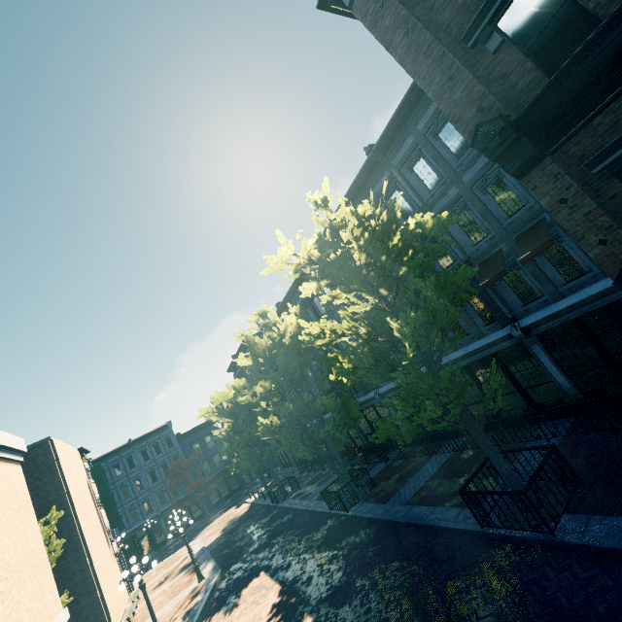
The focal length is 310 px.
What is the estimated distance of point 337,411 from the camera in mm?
16406

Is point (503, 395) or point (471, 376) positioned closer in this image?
point (503, 395)

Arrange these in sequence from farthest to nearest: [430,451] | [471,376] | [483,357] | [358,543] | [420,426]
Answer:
1. [430,451]
2. [471,376]
3. [483,357]
4. [358,543]
5. [420,426]

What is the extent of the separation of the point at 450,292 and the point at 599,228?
327cm

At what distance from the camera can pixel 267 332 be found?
16672 mm

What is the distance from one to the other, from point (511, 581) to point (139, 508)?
46203 millimetres

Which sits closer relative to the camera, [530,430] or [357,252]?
[357,252]

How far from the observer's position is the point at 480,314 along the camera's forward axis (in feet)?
44.4

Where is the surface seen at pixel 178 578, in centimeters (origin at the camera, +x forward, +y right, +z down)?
(2095, -894, 1804)

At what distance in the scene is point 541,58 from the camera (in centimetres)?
650

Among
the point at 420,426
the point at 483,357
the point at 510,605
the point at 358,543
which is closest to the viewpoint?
the point at 510,605

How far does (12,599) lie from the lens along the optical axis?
912cm

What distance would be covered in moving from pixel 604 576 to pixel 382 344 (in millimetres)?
6468

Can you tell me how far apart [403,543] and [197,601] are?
12.0 m

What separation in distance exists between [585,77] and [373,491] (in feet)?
54.9

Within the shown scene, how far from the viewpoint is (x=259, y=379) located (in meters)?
16.4

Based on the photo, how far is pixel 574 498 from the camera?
25.2ft

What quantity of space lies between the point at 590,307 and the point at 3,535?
20.4 m

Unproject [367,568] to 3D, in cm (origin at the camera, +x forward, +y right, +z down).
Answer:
(1009, 185, 834)

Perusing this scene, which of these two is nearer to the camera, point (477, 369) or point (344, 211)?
point (344, 211)

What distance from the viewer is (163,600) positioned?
18.6m

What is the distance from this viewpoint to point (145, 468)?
41719mm

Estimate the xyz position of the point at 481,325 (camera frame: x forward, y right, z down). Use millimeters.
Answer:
(13641, 7481, 618)
